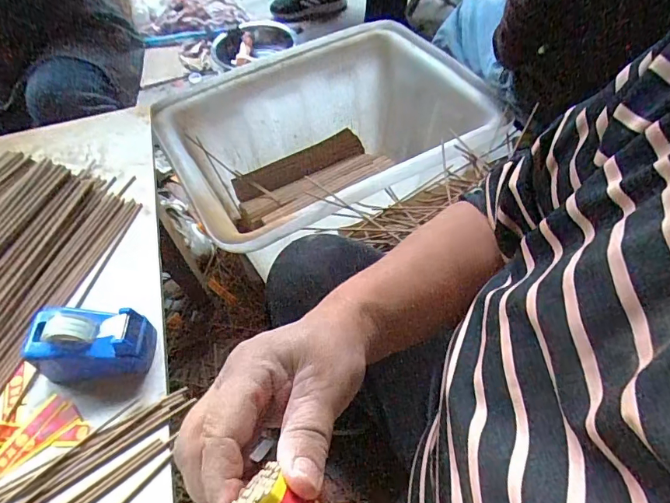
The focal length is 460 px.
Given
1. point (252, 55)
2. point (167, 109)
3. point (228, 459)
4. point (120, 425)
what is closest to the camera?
point (228, 459)

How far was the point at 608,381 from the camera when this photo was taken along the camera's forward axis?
0.175 meters

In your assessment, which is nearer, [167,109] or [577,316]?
[577,316]

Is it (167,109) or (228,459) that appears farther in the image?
(167,109)

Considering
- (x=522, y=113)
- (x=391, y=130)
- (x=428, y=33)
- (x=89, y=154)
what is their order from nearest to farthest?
(x=89, y=154) → (x=522, y=113) → (x=391, y=130) → (x=428, y=33)

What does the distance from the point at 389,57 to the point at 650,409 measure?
1.007 meters

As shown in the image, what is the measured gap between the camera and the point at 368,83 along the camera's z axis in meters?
1.051

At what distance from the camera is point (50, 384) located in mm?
422

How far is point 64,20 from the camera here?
800 mm

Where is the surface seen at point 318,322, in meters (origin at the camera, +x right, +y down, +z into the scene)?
(-0.009, 0.038, 0.245)

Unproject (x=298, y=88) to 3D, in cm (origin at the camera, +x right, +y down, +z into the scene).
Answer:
(-7.9, -35.2, 99.9)

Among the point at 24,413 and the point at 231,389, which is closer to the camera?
the point at 231,389

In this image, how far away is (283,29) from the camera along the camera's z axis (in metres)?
1.550

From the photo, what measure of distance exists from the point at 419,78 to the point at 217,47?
2.643 feet

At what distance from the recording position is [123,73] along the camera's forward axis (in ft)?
2.958

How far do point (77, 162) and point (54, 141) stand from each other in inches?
2.57

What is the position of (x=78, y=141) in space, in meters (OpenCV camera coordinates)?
(-0.371, -0.158, 0.660)

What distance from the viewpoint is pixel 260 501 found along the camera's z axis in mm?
165

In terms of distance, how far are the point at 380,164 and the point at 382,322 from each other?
0.777m

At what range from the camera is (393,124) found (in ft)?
3.496

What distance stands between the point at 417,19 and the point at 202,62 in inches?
29.25

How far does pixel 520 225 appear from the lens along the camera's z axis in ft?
0.975

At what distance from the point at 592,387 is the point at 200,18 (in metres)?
1.898
